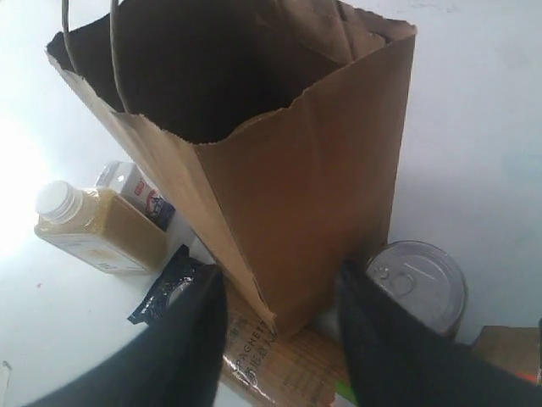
Q1. Which is the more distant of point (339,114) and point (237,119)?
A1. point (237,119)

Q2. closer one? point (495,246) / point (316,120)
A2. point (316,120)

Q3. Which one is more distant from the lens: point (185,128) or point (353,97)?
A3. point (185,128)

Q4. How far does the camera sit from point (412,265) (cm)? Just the number.
A4. 32.6

Q5. distance point (237,119) and point (185,128)
Use cm. Just the number.
A5. 5.7

